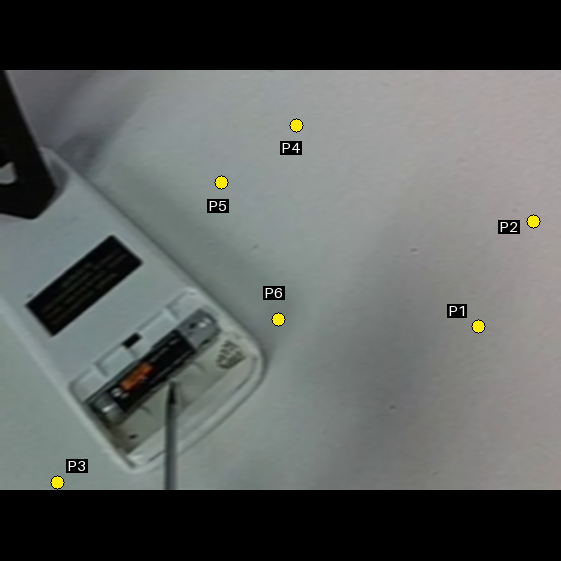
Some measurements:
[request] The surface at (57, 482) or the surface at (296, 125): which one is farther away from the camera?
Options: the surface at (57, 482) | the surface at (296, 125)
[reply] the surface at (296, 125)
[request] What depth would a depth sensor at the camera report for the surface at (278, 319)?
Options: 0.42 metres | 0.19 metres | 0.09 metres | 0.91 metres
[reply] 0.19 metres
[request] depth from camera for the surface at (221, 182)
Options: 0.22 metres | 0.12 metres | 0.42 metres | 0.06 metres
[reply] 0.22 metres
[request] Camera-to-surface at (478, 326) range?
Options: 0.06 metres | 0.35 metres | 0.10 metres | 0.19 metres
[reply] 0.19 metres
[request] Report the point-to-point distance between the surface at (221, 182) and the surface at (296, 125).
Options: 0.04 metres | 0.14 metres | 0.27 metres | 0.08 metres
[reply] 0.04 metres
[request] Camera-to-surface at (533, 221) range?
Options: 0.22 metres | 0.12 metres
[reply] 0.22 metres
